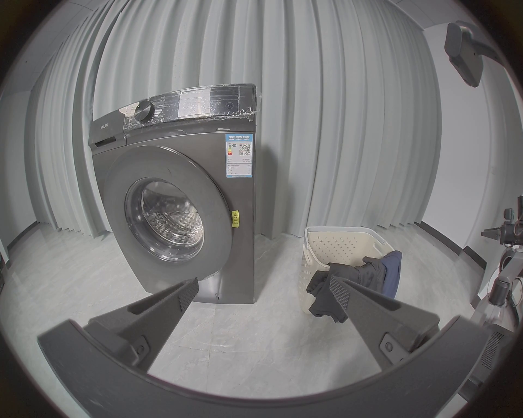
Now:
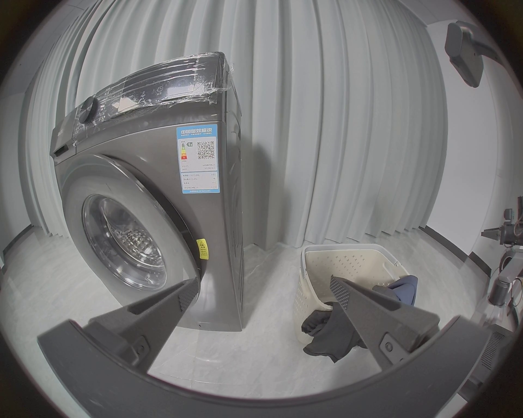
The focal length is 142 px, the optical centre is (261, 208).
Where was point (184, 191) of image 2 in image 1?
[227, 176]
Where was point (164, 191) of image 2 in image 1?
[212, 176]
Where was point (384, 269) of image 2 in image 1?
[374, 248]
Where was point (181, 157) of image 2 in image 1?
[228, 153]
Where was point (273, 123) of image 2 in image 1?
[279, 128]
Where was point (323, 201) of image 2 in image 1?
[322, 195]
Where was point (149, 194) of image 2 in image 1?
[206, 176]
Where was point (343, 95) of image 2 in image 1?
[339, 103]
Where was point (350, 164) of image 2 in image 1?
[346, 163]
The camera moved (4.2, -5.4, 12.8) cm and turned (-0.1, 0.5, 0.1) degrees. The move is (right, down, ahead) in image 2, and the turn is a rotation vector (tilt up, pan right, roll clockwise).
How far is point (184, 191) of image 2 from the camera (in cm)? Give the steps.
Match in image 1: (227, 176)
Lens distortion: too large to triangulate
Estimated depth ~ 22.3 cm
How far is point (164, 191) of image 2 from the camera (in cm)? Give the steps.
Match in image 1: (212, 176)
Lens distortion: too large to triangulate
Estimated depth ~ 22.1 cm
